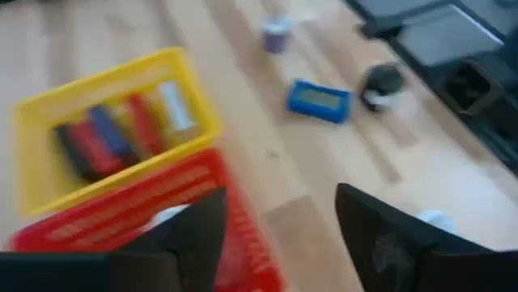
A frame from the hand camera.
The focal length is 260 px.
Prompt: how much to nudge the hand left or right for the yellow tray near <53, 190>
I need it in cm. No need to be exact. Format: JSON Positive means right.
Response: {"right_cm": -18}

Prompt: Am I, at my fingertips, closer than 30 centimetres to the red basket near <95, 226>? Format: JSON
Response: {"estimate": true}

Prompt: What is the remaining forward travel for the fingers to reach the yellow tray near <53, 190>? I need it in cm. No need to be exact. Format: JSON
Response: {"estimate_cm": 9}

